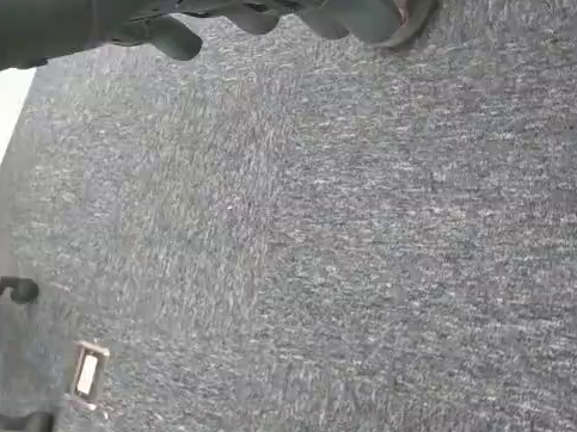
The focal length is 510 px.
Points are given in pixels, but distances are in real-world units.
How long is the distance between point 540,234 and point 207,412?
57.2 cm

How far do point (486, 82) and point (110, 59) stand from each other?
3.585 ft

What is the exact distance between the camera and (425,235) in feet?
2.215

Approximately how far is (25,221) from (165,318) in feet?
2.529

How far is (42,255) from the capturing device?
1.352 meters

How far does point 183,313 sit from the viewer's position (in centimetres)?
93.7

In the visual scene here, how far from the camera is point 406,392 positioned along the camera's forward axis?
0.640 metres

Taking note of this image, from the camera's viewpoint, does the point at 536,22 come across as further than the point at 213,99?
No

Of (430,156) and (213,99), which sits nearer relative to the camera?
(430,156)

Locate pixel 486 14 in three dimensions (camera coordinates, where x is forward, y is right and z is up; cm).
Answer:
(70.0, 27.4, 27.9)

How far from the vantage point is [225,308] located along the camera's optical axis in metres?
0.872

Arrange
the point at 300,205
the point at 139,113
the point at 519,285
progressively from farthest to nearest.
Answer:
the point at 139,113 > the point at 300,205 > the point at 519,285

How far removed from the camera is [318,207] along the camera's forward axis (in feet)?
2.623

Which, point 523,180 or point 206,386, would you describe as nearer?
point 523,180

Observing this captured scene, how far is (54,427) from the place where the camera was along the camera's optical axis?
110.0 cm

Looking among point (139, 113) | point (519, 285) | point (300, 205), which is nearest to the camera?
point (519, 285)

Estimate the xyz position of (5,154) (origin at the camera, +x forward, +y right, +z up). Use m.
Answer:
(1.759, -1.000, 0.217)

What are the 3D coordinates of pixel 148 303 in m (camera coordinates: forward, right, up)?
(1.009, -0.276, -0.172)

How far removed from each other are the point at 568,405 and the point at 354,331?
0.870 ft

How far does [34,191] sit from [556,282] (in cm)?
142.4

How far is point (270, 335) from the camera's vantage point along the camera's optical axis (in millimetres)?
796

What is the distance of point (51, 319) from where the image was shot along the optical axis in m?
1.229

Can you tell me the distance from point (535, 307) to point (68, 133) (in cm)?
131.6
